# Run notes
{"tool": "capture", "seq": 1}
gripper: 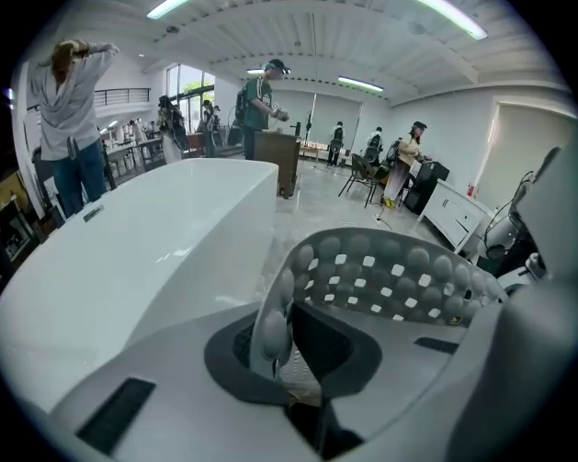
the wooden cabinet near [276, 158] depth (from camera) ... 1.47 m
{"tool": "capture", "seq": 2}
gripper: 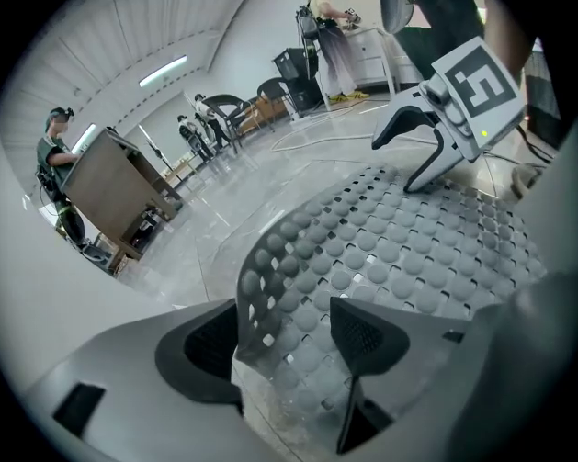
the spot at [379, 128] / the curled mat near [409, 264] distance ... 0.19 m
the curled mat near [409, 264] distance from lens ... 0.12 m
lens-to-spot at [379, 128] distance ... 0.16 m
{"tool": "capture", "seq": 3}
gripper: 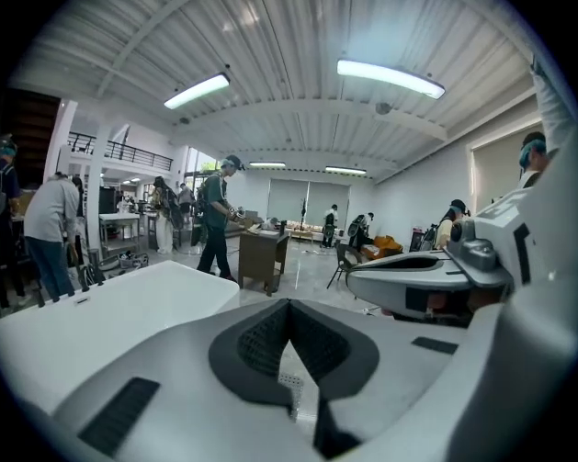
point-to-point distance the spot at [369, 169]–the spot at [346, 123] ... 2.15 m
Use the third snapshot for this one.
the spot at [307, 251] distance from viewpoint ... 4.12 m
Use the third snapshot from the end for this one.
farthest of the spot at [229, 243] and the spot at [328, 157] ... the spot at [328, 157]
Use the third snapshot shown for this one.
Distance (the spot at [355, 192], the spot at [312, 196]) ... 1.50 m
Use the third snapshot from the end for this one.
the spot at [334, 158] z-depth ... 4.44 m
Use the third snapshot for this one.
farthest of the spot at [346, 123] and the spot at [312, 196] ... the spot at [312, 196]
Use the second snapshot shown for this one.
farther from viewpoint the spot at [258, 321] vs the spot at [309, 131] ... the spot at [309, 131]
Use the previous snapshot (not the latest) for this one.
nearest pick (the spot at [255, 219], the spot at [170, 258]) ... the spot at [255, 219]
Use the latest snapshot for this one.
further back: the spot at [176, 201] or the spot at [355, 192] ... the spot at [355, 192]
